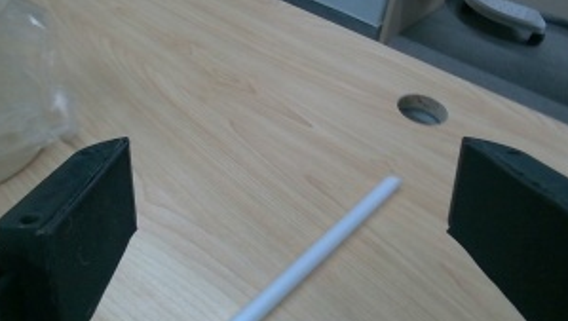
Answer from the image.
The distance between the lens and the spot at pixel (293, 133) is 37.5 centimetres.
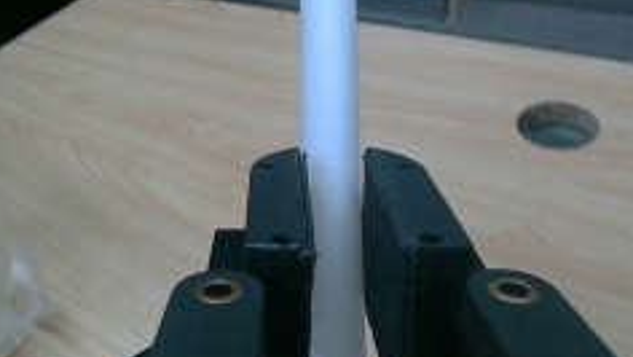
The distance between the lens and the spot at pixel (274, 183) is 9.2 centimetres.
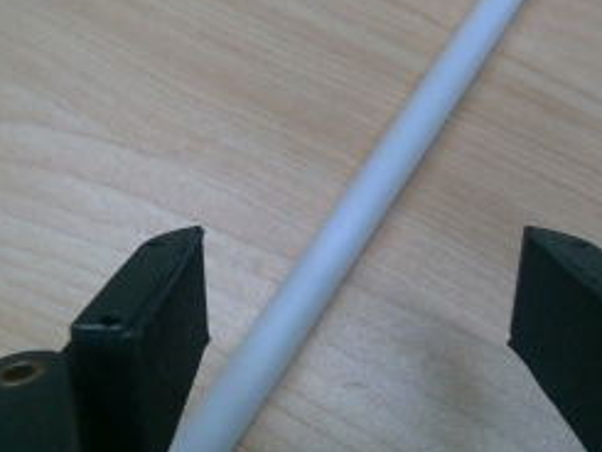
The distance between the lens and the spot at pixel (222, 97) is 16.6 centimetres.
